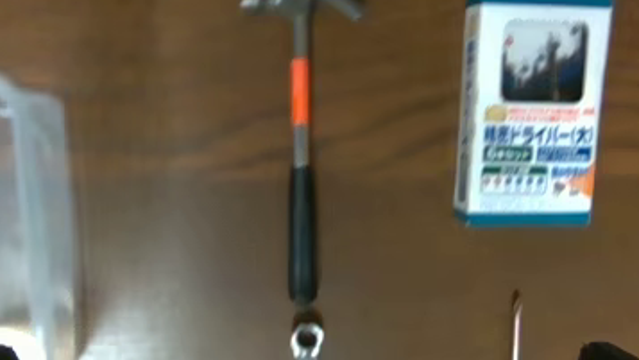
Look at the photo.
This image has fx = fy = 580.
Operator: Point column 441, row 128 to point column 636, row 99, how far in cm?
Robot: about 12.4 cm
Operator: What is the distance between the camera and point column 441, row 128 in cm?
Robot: about 34.7 cm
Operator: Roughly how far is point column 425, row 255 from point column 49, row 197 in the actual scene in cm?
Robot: about 22.3 cm
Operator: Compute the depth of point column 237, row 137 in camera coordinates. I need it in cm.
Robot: about 33.0 cm
